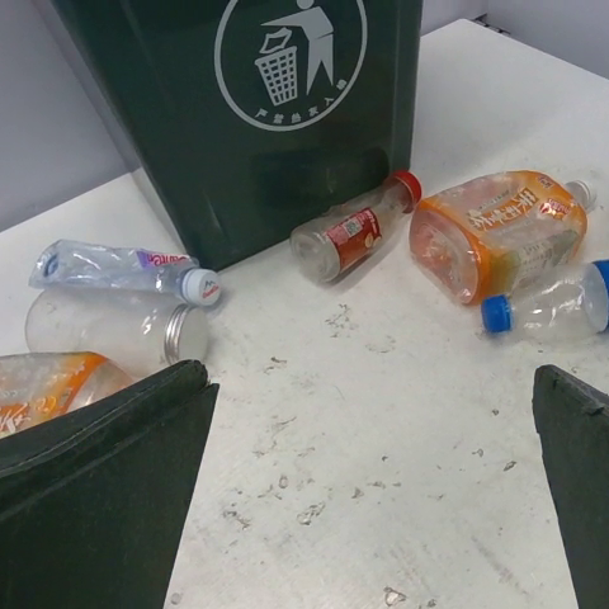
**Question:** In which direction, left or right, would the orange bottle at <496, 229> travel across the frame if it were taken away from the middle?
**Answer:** Right

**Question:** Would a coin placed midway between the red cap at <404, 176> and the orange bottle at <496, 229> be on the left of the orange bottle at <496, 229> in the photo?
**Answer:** Yes

